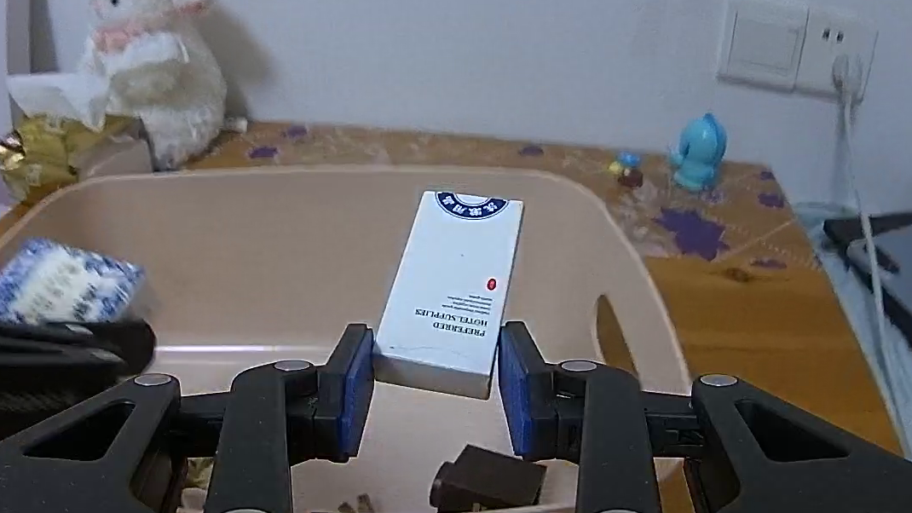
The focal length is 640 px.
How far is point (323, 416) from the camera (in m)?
0.10
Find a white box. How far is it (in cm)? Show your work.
Location: (442, 312)
Opposite edges: (393, 280), (505, 301)
Span in the image = √((505 − 393)² + (301 − 280)²) = 114 px
True span ≈ 2.7 cm
Depth = focal length × true span ÷ span in the image = 640 × 2.7 ÷ 114 = 15.2 cm
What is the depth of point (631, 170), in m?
0.57
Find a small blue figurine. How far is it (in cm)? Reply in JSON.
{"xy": [698, 154], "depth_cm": 54.8}
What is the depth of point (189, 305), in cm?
35.8
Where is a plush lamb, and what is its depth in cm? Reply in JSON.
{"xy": [144, 43], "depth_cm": 55.0}
